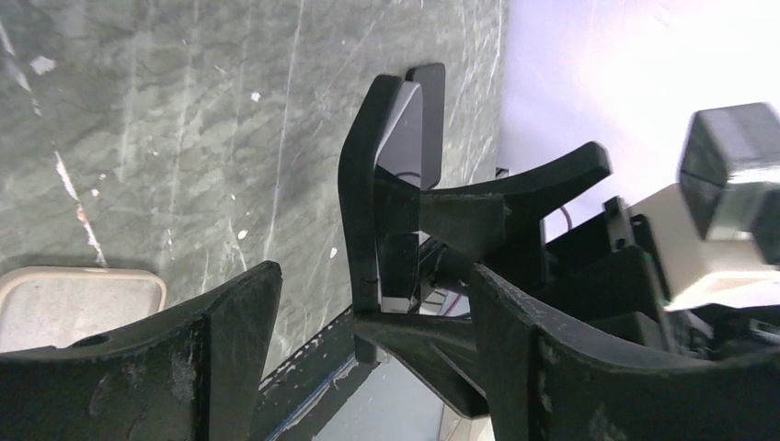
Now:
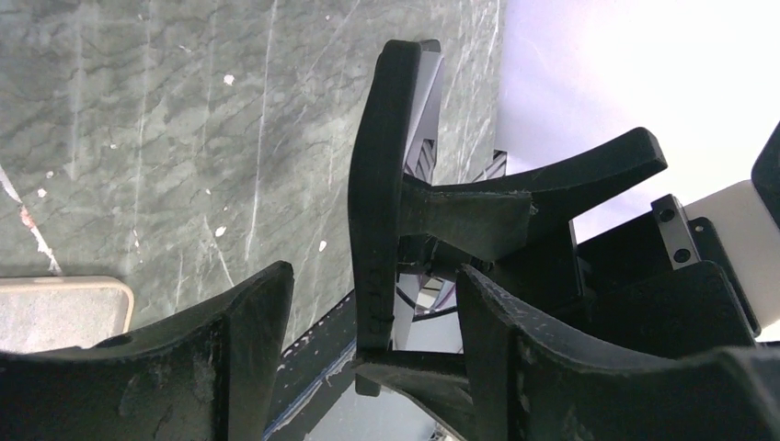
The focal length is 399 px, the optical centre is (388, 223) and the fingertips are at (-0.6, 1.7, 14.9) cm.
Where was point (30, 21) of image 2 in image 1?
[97, 46]
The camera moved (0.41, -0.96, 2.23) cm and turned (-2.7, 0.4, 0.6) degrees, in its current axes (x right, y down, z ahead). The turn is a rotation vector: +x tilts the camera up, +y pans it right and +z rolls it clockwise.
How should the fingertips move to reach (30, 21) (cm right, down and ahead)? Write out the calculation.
In image 1: (97, 46)
Lens distortion: small
Without the rotation = (97, 46) rotated by (2.7, -0.4, -0.6) degrees = (84, 25)
Disparity in x = 84 - 30 = 54 px
Pixels from centre = 84 - 388 = -304 px
Depth = (focal length · move right - pixels from centre · move ahead) / disparity = (399 · 0.41 - (-304) · 2.23) / 54 = (163.59 - (-677.92)) / 54 = 841.51 / 54 = 15.6 cm
Right of the camera ≈ -14.2 cm
Down from the camera ≈ -8.0 cm
Offset = (right, down, depth) - fingertips = (-14.2, -8.0, 15.6) - (-0.6, 1.7, 14.9) = (-13.6, -9.7, 0.7) cm
Would closing now pinch that exact spot? no
